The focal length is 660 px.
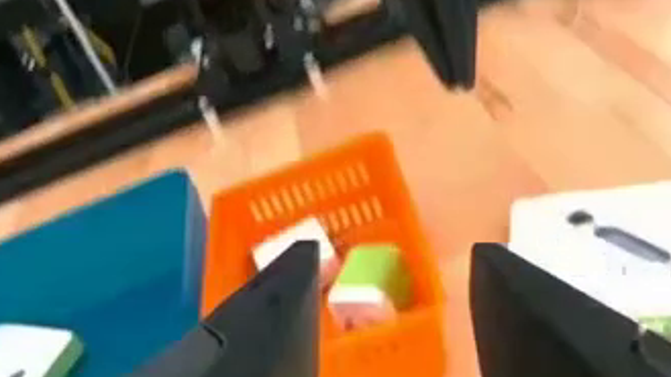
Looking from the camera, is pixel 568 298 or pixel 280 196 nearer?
pixel 568 298

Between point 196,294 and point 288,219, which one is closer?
point 196,294

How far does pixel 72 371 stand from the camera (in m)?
0.409

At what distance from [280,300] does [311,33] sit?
1.901 ft

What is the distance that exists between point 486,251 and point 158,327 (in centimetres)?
34.9

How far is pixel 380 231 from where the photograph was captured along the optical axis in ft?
1.331

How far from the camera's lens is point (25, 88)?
7.023ft

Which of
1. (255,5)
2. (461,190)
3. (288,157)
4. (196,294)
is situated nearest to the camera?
(196,294)

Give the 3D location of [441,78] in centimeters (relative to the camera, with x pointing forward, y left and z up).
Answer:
(30.4, -4.9, 5.1)

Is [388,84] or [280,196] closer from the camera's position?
[280,196]

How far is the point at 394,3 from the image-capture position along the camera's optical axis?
11.87 inches

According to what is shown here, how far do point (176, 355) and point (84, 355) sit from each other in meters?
0.389

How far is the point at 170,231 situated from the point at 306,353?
372 millimetres

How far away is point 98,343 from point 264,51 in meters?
0.316

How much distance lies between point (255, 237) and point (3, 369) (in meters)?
0.175

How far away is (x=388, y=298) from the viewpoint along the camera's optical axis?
327 millimetres

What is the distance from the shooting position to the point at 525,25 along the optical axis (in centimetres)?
56.2

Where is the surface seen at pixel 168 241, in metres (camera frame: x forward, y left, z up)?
(0.447, 0.114, -0.036)

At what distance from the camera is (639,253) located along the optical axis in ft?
1.018

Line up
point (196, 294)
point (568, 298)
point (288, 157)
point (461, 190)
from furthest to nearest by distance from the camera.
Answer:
point (288, 157) > point (461, 190) > point (196, 294) > point (568, 298)

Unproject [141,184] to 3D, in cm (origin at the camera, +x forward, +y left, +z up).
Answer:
(42.6, 12.6, 0.3)

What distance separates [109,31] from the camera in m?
0.908

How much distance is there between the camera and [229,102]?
24.55 inches
